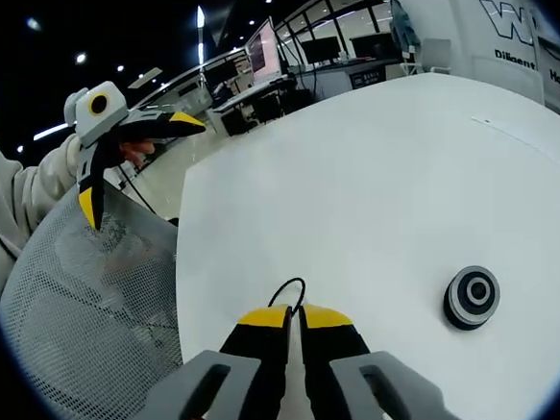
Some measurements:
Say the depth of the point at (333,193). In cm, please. 22.8 centimeters
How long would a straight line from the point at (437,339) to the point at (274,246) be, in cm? 16.8 centimeters
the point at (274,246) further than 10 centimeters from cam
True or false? true
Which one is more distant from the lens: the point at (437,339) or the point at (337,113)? the point at (337,113)
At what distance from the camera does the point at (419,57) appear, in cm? 133.2 centimeters
